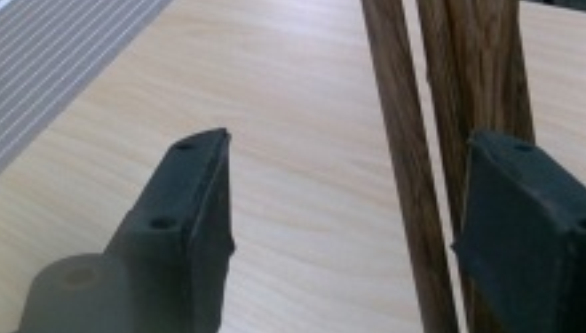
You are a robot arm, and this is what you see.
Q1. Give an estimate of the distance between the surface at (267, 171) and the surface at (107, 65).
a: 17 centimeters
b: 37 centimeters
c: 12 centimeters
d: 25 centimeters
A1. a

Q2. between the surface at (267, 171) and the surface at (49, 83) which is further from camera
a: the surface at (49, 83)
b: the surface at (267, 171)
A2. a

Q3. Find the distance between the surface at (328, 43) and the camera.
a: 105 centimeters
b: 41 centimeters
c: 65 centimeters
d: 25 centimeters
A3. b

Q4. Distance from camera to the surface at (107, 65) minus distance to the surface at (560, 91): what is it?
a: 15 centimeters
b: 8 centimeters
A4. b

